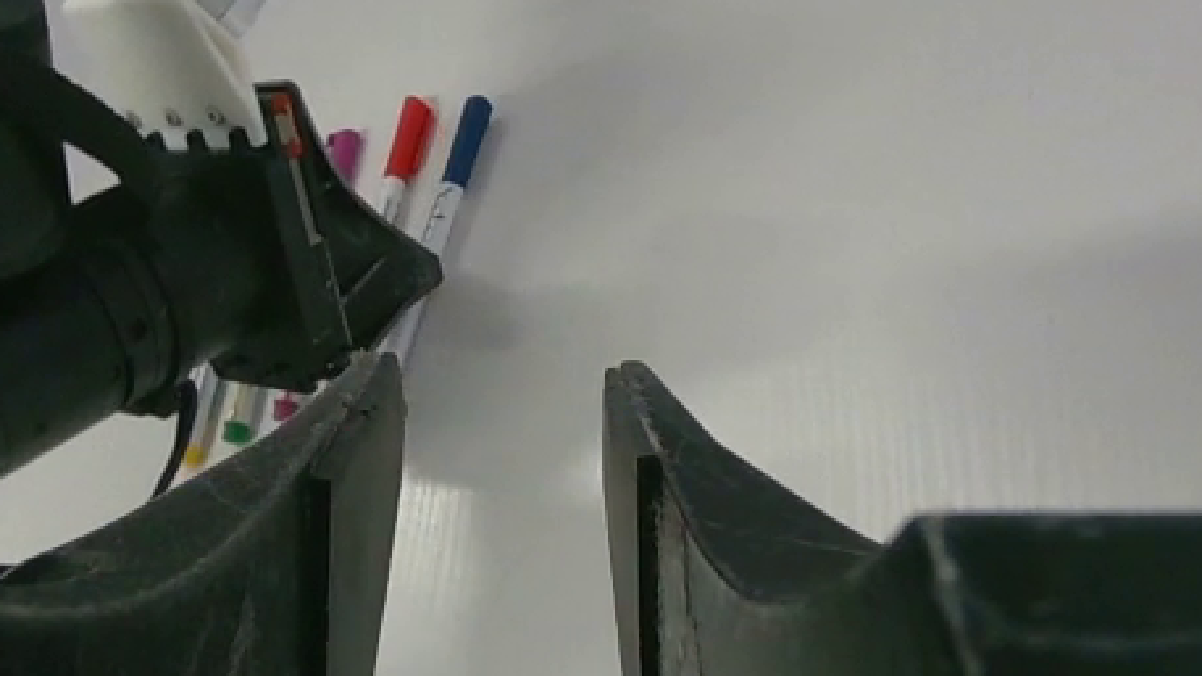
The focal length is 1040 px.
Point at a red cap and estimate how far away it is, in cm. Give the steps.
Pixel: (414, 130)
Opposite edges: (402, 176), (423, 100)
Size in the image = sqrt((423 - 402)**2 + (176 - 100)**2) = 79 px
True size ~ 3.7 cm
Depth = focal length * true size / size in the image = 1040 * 3.7 / 79 = 48.7 cm
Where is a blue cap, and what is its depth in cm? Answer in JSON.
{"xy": [474, 119], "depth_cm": 44.9}
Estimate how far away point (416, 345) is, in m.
0.418
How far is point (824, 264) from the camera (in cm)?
35.3
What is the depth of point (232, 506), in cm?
9.1
